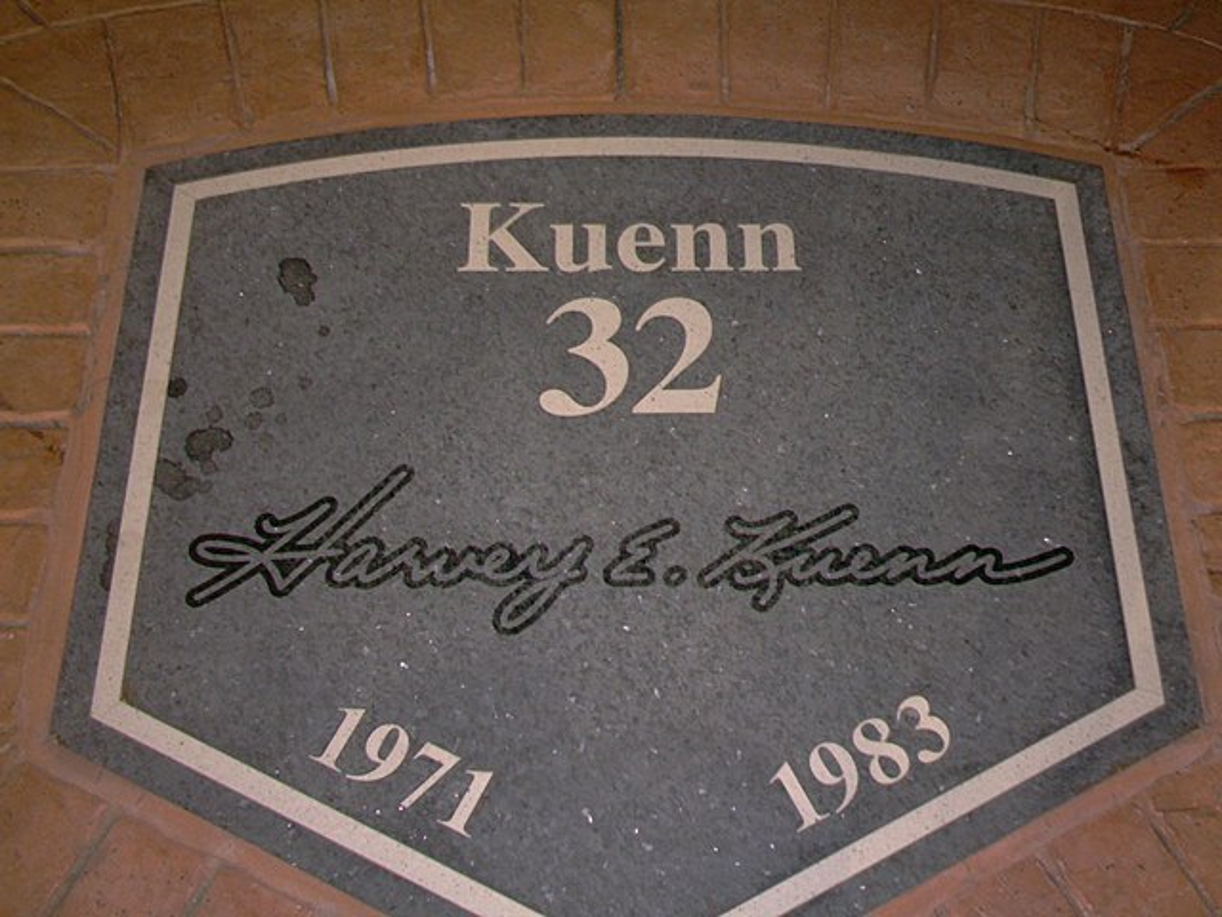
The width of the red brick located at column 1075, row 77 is 0.3 feet.
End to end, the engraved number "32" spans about 0.6 feet.
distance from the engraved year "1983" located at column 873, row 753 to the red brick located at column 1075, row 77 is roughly 2.4 feet
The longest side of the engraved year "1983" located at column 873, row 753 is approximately 0.5 feet.
